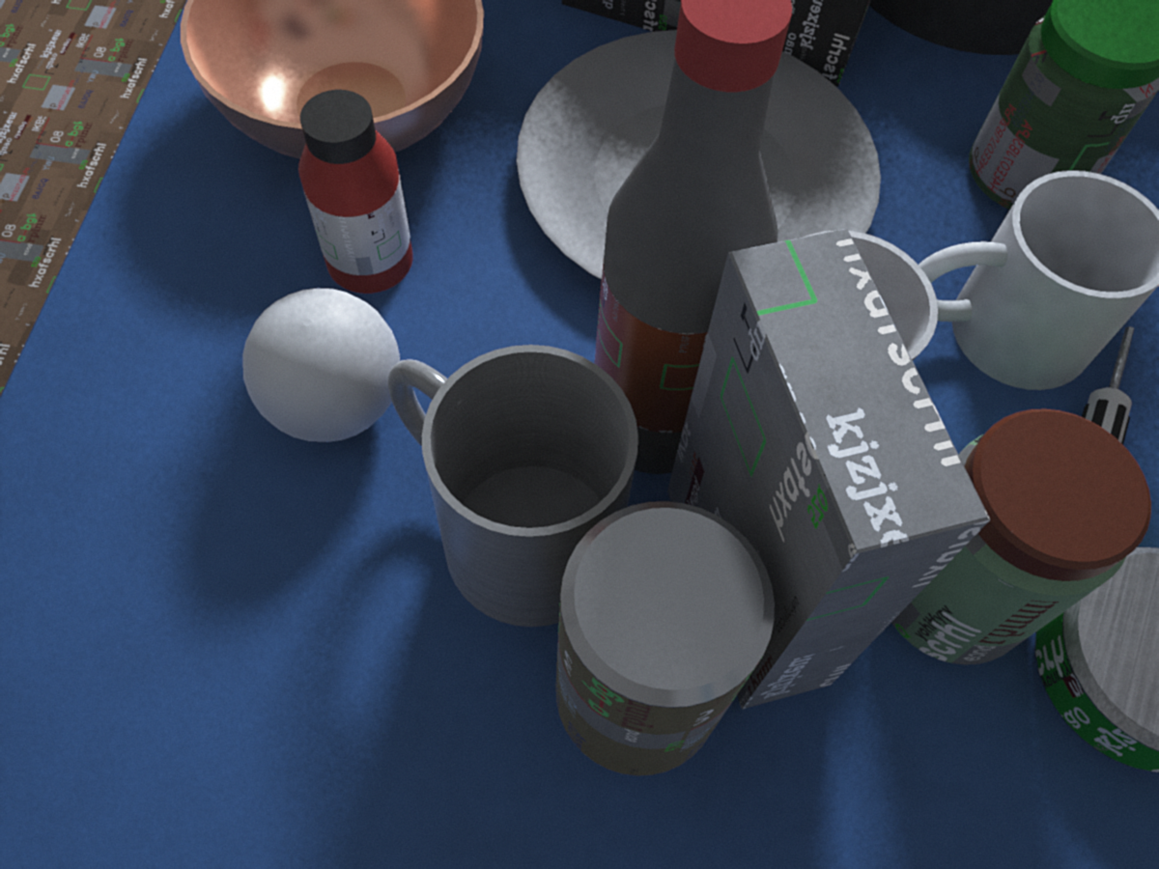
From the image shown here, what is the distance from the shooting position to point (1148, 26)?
469mm

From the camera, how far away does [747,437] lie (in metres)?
0.337

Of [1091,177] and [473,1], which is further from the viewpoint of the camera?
[473,1]

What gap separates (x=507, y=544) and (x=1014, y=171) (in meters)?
0.342

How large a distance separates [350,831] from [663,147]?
0.906 feet

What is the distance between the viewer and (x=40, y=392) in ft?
1.578

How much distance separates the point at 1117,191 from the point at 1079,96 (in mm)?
49

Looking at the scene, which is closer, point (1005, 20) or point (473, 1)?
point (473, 1)

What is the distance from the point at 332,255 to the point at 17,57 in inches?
49.91

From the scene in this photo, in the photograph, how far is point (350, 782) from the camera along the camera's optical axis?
40.5 centimetres

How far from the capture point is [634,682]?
304 mm

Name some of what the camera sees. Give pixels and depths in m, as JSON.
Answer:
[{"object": "jar", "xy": [1032, 535], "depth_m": 0.341}]

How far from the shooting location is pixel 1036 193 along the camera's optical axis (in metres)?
0.467

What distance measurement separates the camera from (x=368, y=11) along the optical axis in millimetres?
580

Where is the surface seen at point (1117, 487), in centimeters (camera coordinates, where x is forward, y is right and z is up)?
(35.0, 18.1, -1.8)

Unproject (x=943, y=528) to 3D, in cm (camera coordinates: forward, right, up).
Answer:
(27.4, 9.6, -2.5)

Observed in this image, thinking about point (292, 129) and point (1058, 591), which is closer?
point (1058, 591)

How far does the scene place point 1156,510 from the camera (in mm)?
471
